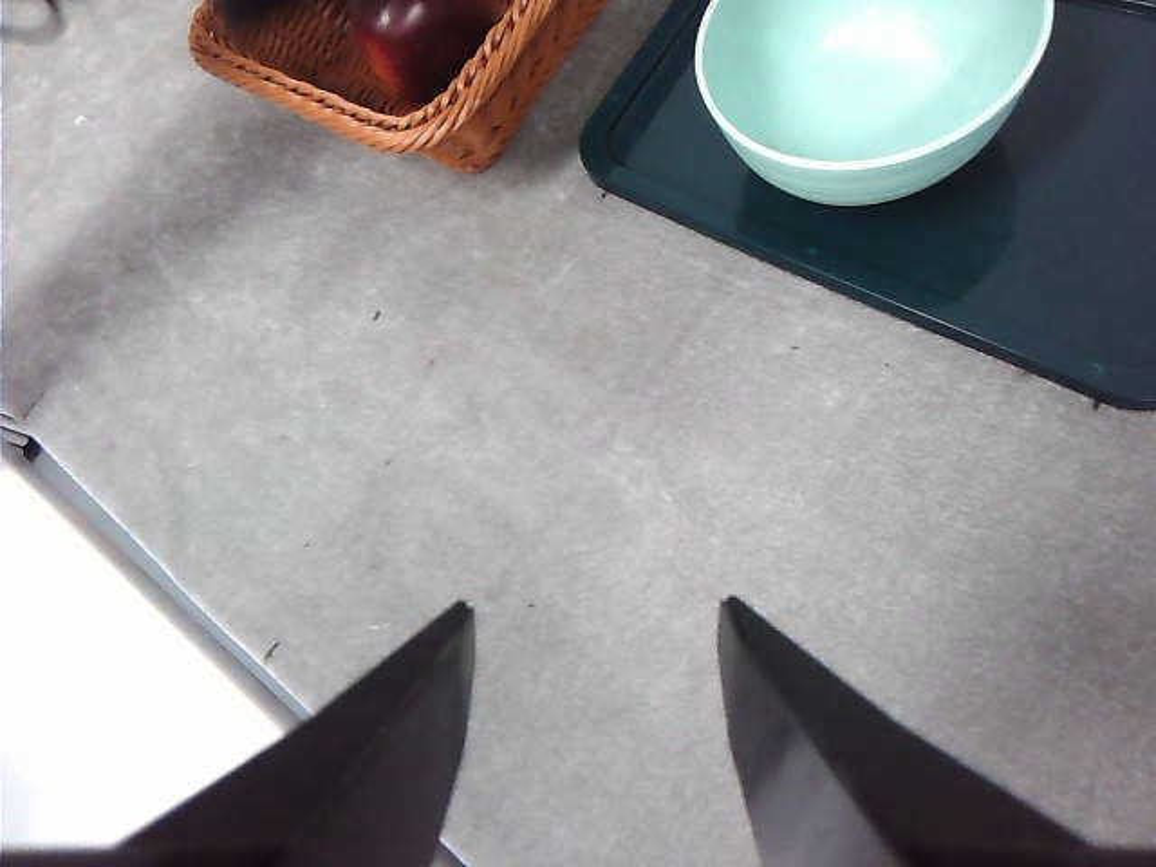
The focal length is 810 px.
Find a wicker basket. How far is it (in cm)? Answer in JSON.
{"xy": [307, 64], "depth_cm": 44.2}
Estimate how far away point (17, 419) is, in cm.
44.1
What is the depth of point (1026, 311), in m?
0.292
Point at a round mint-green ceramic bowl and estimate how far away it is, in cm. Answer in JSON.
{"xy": [853, 100], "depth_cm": 34.0}
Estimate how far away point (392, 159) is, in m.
0.422
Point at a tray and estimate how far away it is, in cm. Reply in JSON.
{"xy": [1021, 257], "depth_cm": 30.0}
